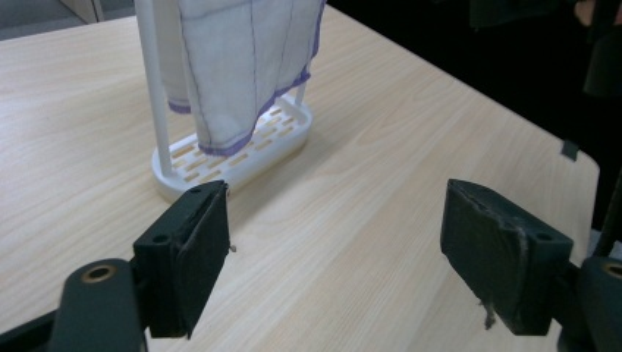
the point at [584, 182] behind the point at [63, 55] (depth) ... 7.1 cm.
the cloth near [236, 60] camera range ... 18.6 cm.
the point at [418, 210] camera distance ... 31.6 cm.
